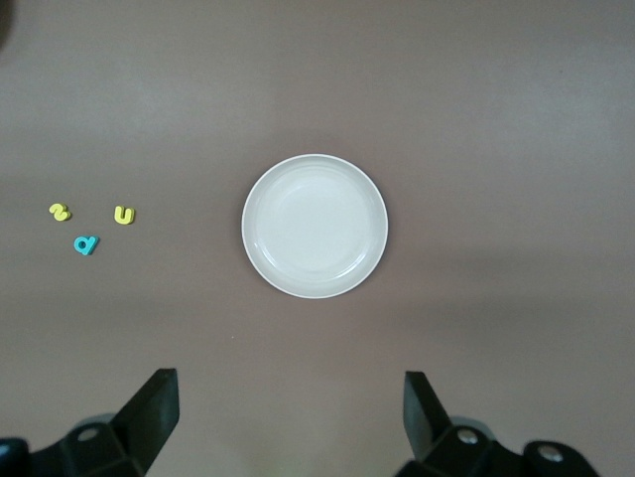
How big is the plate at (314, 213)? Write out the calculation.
Real size ≈ 19.7 cm
Edge pixels: (242, 226), (387, 226)
Apparent size = 387 - 242 = 145 px
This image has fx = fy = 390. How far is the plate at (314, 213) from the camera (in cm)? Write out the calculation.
Depth = focal length × real size / apparent size = 390 × 19.7 / 145 = 53.0 cm
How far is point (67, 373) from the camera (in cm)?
59.6
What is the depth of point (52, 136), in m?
0.527
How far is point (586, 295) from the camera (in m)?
0.560
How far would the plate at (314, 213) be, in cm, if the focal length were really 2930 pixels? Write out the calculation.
Depth = focal length × real size / apparent size = 2930 × 19.7 / 145 = 398.1 cm
